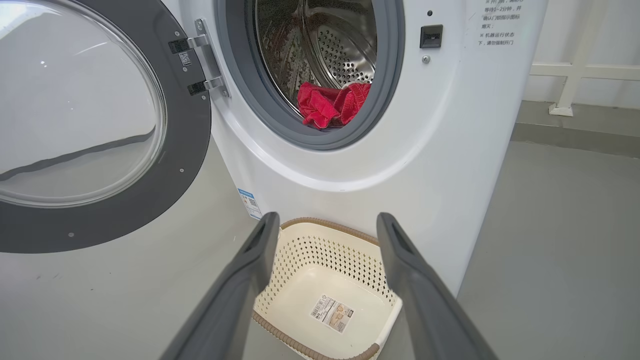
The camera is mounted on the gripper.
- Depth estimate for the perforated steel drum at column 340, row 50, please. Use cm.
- The depth is 68.9 centimetres.
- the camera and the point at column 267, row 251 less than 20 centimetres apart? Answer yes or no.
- yes
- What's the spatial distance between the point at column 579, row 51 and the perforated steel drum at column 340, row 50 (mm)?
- The distance is about 829 millimetres.
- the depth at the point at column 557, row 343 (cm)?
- About 40.8 centimetres from the camera.
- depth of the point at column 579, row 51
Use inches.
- Its depth is about 30.3 inches.
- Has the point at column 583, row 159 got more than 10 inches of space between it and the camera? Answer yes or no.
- yes
